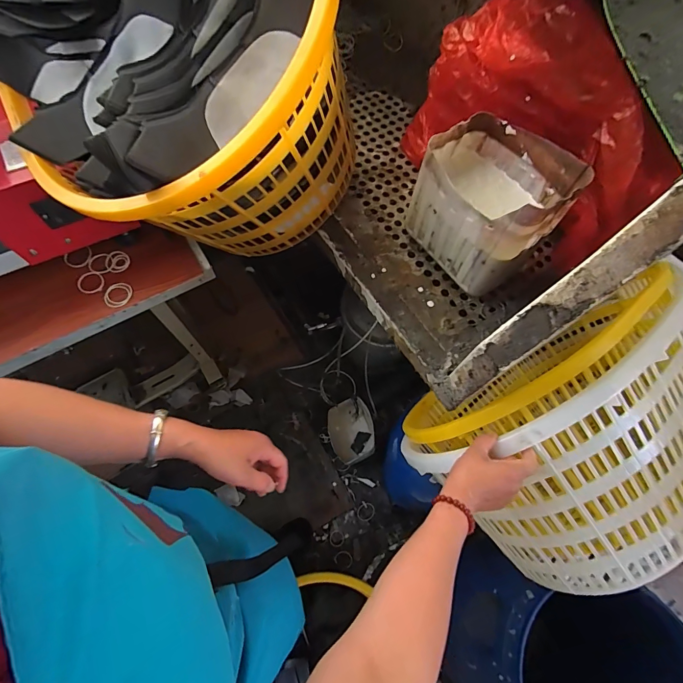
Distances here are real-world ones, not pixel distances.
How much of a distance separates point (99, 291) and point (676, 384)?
989 millimetres

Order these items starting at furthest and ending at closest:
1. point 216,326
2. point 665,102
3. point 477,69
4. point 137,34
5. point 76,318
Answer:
point 216,326, point 76,318, point 477,69, point 137,34, point 665,102

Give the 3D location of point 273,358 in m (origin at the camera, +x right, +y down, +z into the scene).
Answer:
(-0.259, 0.066, 1.394)

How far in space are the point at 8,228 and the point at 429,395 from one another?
861 millimetres

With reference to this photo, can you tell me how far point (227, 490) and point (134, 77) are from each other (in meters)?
1.11

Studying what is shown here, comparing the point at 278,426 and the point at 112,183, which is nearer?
the point at 112,183

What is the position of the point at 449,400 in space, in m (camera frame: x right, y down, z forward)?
(0.160, 0.088, 0.548)

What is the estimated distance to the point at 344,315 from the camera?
1139 millimetres

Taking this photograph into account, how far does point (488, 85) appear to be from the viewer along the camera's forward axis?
53.8cm

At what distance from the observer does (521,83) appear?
0.51 meters

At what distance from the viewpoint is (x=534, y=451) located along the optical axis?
1.616ft

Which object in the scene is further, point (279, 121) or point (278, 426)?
point (278, 426)

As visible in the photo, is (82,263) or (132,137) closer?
(132,137)

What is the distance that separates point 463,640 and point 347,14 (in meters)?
1.49

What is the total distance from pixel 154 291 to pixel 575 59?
74.3 cm

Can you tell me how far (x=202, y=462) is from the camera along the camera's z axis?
0.40 metres

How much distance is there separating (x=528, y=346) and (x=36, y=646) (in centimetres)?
42.0

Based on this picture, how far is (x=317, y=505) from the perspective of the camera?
120.9 cm

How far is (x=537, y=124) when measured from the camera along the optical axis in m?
0.57

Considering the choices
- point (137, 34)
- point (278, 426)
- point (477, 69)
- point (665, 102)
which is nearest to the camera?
point (665, 102)

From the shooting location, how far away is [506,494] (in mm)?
456

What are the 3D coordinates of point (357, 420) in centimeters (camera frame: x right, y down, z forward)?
(5.5, 27.4, 127.3)

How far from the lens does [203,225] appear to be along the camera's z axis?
0.50m
